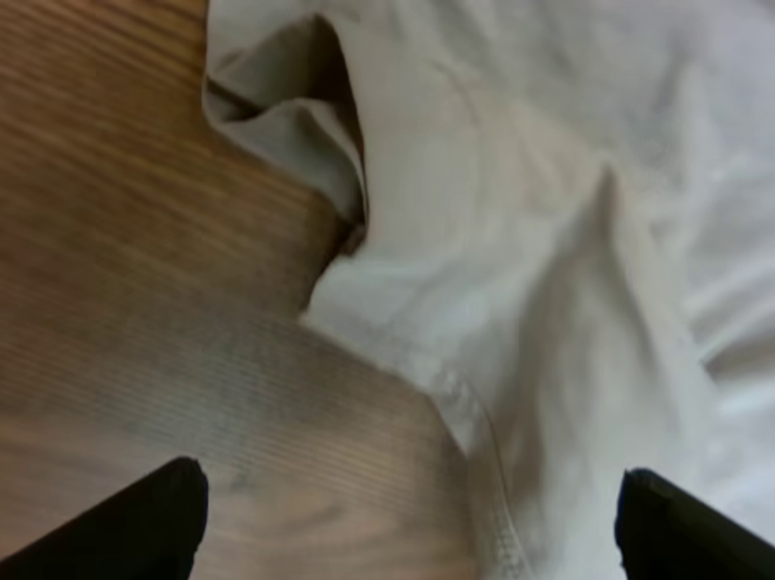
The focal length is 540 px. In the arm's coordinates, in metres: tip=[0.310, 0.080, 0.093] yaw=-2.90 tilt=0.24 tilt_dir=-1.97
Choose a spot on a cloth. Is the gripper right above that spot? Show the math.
Cloth: pixel (635, 172)
Spot straight below the gripper: (371, 321)
Offset right in the picture ≈ 0.094 m
Offset up in the picture ≈ 0.053 m
Picture right, in the arm's axes = (cos(yaw), sin(yaw)) = (cos(-2.90), sin(-2.90)) = (-0.971, -0.239)
Picture up, in the arm's axes = (-sin(yaw), cos(yaw)) = (0.239, -0.971)
Move = offset right × picture right + offset up × picture up = 0.094 × (-0.971, -0.239) + 0.053 × (0.239, -0.971) = (-0.079, -0.074) m
Goal = tip + move = (0.310, 0.080) + (-0.079, -0.074) = (0.231, 0.006) m
Distance to move = √((-0.079)² + (-0.074)²) = 0.108 m
Lined up (within 0.02 m)? 0.108 ≥ 0.02, so no
